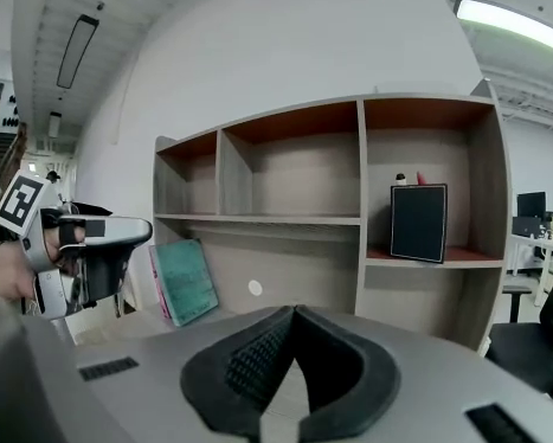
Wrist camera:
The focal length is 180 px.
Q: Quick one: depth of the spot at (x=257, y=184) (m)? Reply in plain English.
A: Maybe 0.505 m.
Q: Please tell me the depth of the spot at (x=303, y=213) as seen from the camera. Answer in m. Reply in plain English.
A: It's 0.446 m away.
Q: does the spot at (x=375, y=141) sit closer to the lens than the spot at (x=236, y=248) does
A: Yes
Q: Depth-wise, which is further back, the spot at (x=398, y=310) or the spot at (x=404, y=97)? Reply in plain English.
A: It's the spot at (x=398, y=310).
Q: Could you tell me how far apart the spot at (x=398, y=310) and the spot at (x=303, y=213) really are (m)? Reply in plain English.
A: Around 0.342 m.
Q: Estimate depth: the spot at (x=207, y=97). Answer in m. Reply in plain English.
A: It's about 0.583 m away.
